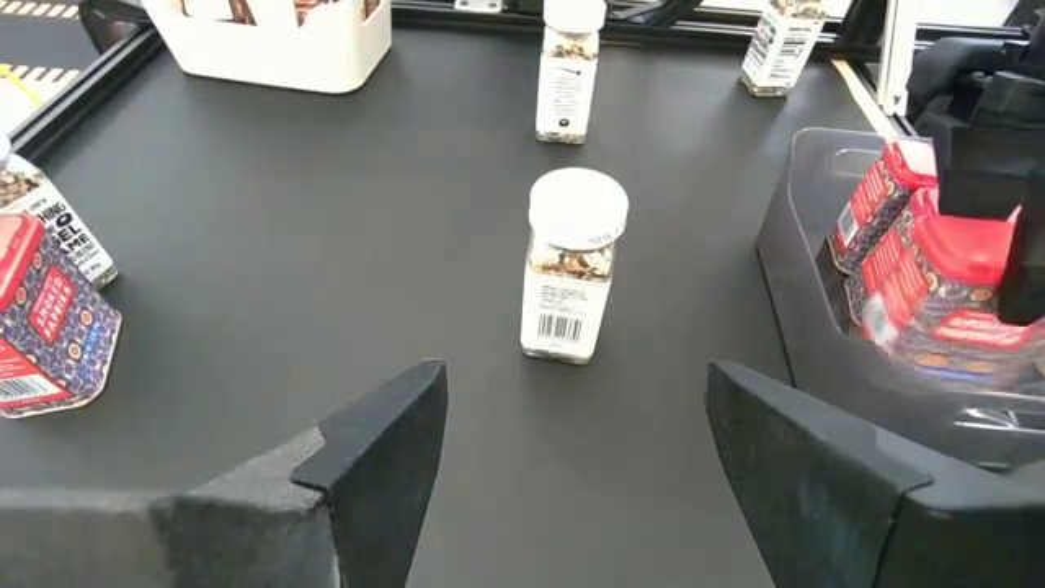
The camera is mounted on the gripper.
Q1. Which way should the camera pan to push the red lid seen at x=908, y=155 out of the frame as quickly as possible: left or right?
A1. Left

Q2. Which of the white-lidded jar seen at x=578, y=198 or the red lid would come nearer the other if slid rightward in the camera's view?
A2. The white-lidded jar

